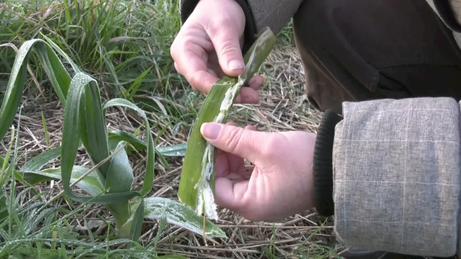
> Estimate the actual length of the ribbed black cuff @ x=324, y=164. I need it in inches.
The estimate for the length of the ribbed black cuff @ x=324, y=164 is 3.3 inches.
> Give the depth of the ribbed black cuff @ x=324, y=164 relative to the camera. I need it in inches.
The range from the camera to the ribbed black cuff @ x=324, y=164 is 19.6 inches.
